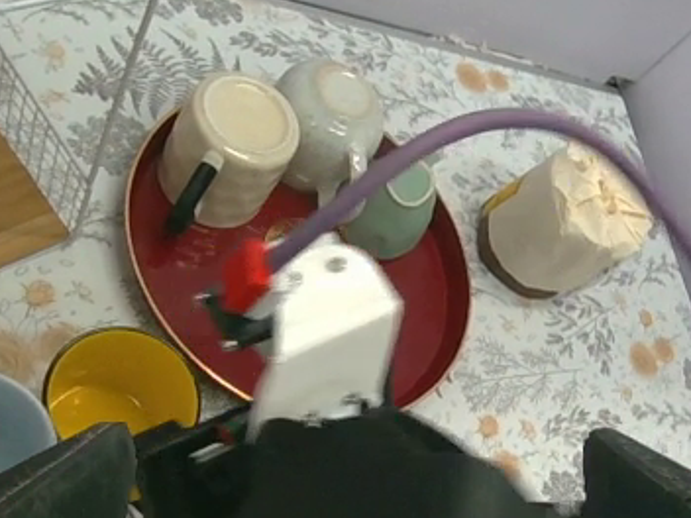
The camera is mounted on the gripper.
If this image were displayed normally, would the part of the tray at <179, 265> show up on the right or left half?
left

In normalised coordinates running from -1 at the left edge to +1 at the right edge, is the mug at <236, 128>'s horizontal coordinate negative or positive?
negative

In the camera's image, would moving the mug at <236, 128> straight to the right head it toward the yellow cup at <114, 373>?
no

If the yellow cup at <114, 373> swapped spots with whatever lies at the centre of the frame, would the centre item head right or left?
left

